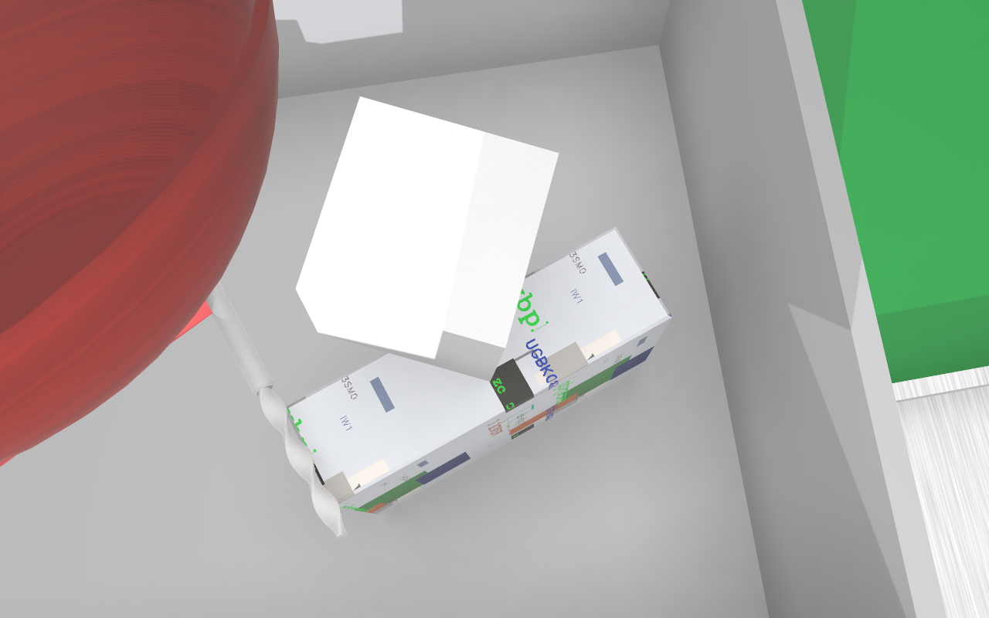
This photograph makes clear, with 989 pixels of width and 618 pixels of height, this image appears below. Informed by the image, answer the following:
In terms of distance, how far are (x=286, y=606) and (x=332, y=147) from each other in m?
0.147

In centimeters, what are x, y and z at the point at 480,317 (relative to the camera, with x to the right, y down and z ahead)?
(-0.3, 0.2, 18.8)

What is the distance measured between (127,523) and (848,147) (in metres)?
0.260

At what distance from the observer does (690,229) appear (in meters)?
0.310

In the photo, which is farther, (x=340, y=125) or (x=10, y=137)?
(x=340, y=125)

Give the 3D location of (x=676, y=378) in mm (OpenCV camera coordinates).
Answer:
(57, 22, 299)

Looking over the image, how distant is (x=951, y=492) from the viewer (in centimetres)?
28.7

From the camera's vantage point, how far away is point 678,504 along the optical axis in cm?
29.0

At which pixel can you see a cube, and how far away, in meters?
[426,239], 0.191 meters

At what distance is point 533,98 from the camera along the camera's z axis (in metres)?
0.323

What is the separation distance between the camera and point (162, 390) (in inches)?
11.99

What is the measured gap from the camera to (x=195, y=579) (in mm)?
290

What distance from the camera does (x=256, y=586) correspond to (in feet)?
0.949

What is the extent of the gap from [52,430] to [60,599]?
0.158 m

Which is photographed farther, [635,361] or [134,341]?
[635,361]

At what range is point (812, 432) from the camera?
21.5cm

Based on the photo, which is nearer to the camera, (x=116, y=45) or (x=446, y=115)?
(x=116, y=45)
